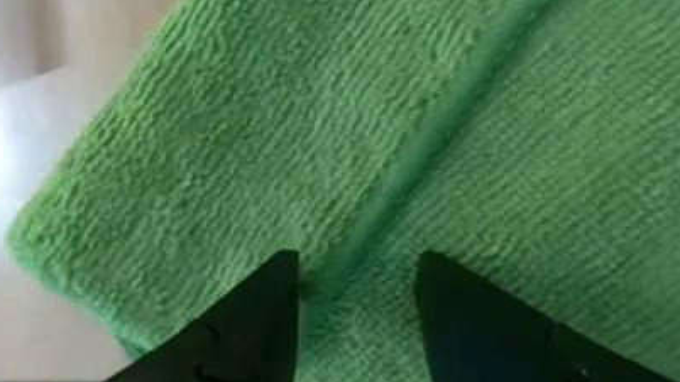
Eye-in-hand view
Q: Is the distance from the camera to pixel (x=359, y=46) smaller than the distance from the camera to pixel (x=496, y=316)?
A: no
Q: Pixel (x=648, y=49) is how far from the camera?
A: 9.0 cm
Q: Is the separation between pixel (x=276, y=320) and the camera under 14 cm?
A: yes
Q: the depth at pixel (x=641, y=102)?
A: 9.0 cm
Q: Of pixel (x=457, y=300) and pixel (x=24, y=95), is the latter farther from the camera?
A: yes
